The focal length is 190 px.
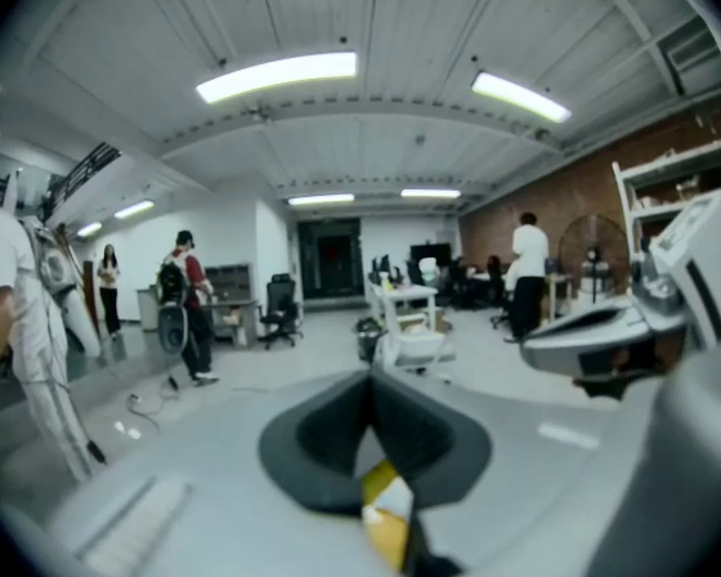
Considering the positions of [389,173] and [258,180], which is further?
[389,173]

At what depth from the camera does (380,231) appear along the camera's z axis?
4.63 m

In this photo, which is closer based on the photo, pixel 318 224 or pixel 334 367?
pixel 334 367

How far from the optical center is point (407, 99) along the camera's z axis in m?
1.47

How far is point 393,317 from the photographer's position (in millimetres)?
1470

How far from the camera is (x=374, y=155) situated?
2.62 meters

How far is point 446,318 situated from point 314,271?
3.15 m

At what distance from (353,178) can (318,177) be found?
66.3cm

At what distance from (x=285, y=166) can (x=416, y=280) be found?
9.274 feet

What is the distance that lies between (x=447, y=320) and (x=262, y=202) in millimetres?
3795

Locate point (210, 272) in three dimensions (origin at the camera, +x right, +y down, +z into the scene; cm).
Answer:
(-235.9, -22.2, 261.7)

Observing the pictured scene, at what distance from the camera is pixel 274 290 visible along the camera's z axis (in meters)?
2.97

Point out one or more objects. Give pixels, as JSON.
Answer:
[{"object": "yellow box", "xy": [388, 536]}]

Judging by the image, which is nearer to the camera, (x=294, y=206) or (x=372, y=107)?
(x=372, y=107)

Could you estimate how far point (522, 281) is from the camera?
74.24 inches

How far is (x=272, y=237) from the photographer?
10.826 ft

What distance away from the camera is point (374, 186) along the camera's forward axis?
349.4cm

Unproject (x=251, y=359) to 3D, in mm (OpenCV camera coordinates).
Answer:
(-1366, 913, 2212)
